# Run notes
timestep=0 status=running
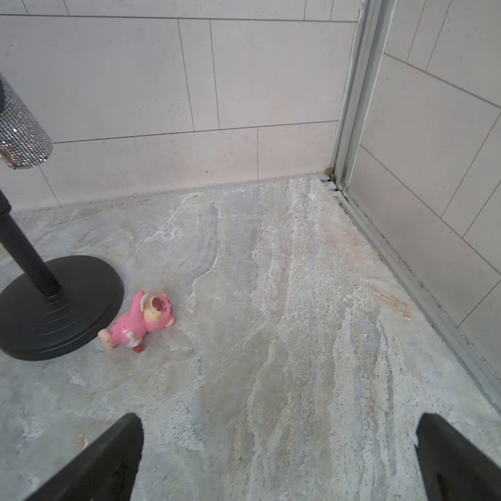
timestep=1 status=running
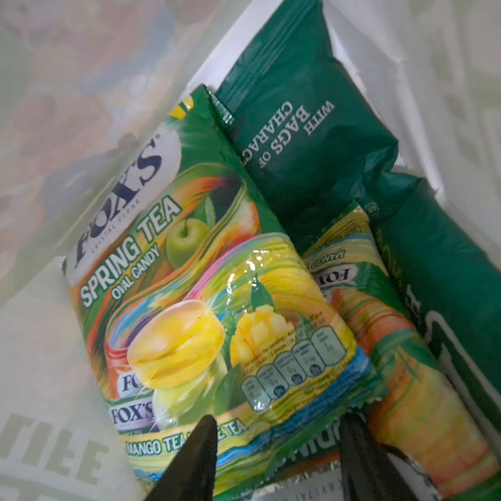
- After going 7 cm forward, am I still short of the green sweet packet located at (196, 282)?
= No
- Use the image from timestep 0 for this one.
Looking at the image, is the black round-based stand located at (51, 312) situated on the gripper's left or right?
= left
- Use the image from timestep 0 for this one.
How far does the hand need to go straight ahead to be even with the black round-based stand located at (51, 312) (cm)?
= 16.3
